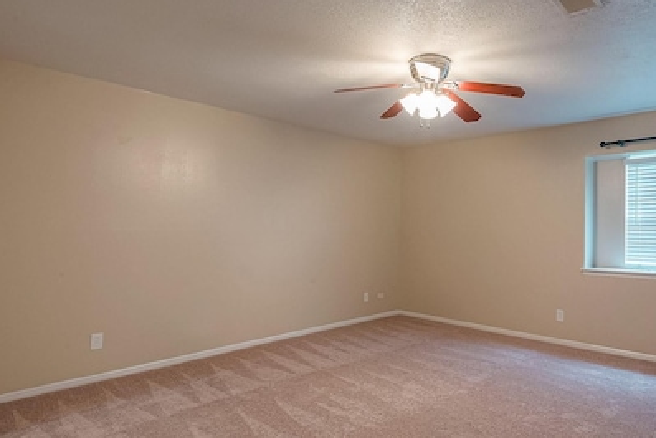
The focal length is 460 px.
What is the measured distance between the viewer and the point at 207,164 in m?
4.77

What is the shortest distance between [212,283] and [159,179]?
3.74ft

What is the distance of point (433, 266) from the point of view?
6.29m

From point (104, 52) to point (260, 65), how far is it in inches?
41.2

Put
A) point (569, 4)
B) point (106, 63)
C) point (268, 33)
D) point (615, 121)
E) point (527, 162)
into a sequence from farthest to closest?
point (527, 162)
point (615, 121)
point (106, 63)
point (268, 33)
point (569, 4)

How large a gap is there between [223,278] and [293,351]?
102 centimetres

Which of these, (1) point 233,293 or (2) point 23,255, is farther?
(1) point 233,293

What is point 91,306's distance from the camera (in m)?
4.16

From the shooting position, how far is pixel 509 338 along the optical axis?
17.2 ft

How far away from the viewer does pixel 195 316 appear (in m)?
4.75

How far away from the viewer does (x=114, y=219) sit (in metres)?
4.25

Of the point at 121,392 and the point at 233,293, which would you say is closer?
the point at 121,392

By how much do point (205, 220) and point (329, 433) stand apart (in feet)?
8.25

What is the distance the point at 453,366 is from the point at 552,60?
2840 mm

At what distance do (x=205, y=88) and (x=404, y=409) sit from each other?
3070 millimetres

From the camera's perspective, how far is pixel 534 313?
5.15 m

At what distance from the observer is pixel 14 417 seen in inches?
139

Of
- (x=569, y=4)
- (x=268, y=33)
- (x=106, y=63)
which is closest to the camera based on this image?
(x=569, y=4)

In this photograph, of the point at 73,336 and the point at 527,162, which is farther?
the point at 527,162

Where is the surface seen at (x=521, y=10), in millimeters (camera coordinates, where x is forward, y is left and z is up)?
(2285, -1048, 1129)

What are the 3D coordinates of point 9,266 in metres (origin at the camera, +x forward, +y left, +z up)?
(3.80, 2.29, -0.33)

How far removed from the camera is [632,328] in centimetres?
434

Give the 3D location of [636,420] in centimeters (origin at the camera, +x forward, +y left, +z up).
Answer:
(298, -213, -138)
